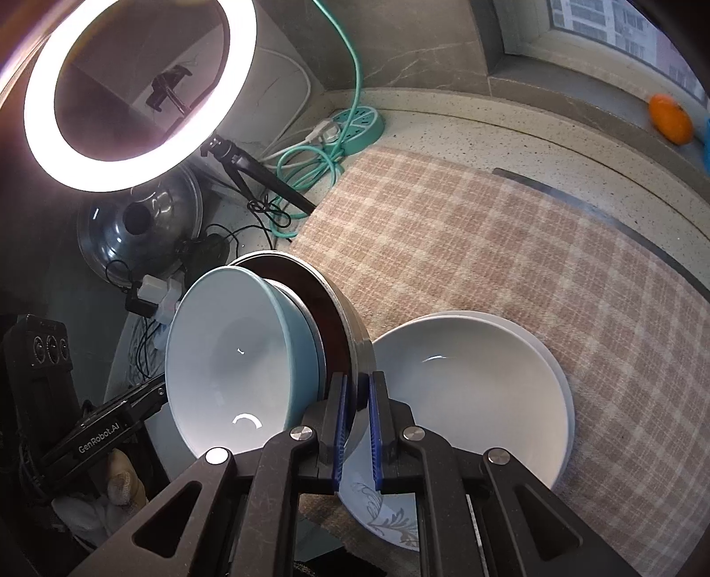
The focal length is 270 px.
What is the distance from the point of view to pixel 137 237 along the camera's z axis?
17.04 inches

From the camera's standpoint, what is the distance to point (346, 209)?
0.341 meters

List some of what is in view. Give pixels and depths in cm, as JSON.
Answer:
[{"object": "patterned plate", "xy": [378, 507], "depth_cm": 16.6}, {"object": "pale blue bowl", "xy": [208, 355], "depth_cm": 15.4}]

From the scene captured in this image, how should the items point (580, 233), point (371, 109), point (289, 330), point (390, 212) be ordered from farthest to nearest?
point (371, 109) > point (390, 212) > point (580, 233) > point (289, 330)

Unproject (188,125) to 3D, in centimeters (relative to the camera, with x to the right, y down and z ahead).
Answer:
(-18.4, -18.6, 22.6)

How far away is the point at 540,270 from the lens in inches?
8.48

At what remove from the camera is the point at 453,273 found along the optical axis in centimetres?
25.3

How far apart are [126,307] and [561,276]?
0.662 m

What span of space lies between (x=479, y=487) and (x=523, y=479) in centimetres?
1.4

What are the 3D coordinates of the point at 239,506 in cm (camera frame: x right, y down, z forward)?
(-3.4, 6.3, 5.6)

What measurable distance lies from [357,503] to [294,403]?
14.4 cm

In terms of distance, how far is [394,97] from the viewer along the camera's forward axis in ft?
1.333

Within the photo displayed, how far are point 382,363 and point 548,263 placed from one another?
0.182m

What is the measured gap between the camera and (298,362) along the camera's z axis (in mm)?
104

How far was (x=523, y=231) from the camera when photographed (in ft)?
0.775

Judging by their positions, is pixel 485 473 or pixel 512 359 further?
pixel 512 359

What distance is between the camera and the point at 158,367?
1.569ft

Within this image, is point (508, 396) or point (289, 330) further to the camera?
point (508, 396)
